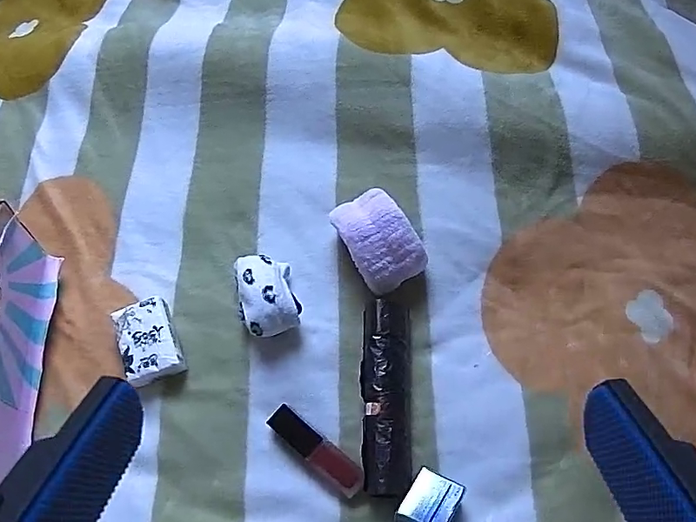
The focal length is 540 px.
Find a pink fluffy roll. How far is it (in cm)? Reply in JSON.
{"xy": [378, 241], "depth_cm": 40.1}
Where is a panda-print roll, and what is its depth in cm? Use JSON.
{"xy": [265, 295], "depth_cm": 38.8}
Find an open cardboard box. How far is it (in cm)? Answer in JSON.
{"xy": [7, 328], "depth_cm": 35.4}
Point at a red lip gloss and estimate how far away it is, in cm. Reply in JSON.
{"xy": [316, 451], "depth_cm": 35.6}
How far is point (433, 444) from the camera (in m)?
0.366
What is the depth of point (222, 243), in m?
0.452
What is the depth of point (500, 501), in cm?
34.2
